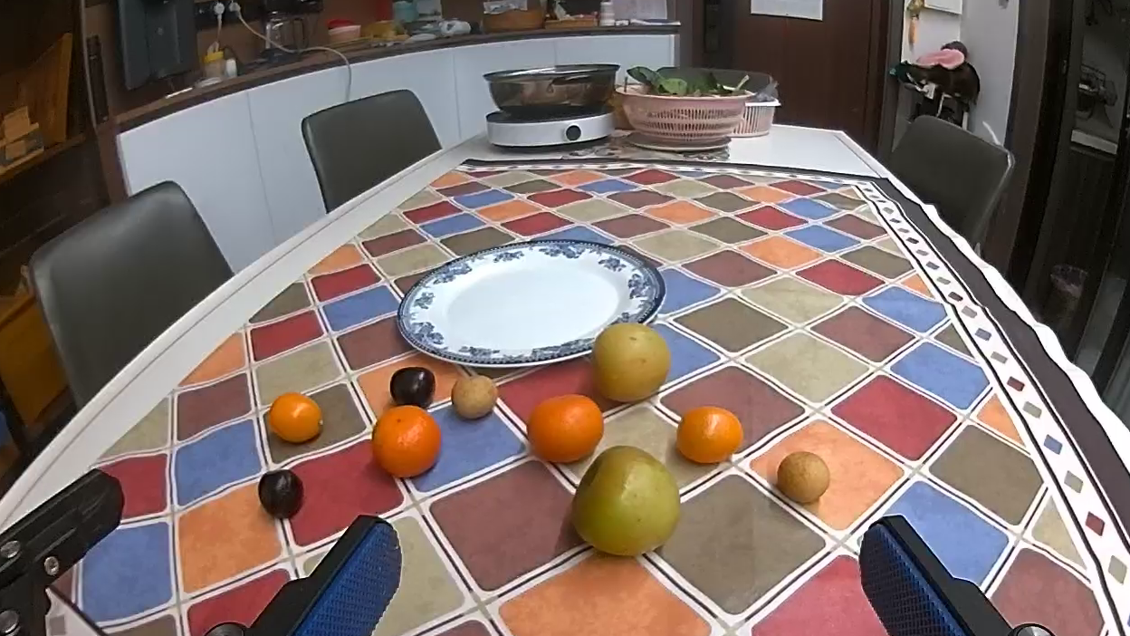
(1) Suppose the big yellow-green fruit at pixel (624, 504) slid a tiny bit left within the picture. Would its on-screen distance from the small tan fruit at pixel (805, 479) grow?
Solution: Yes
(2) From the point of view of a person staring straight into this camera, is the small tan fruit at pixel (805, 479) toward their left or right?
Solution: Left
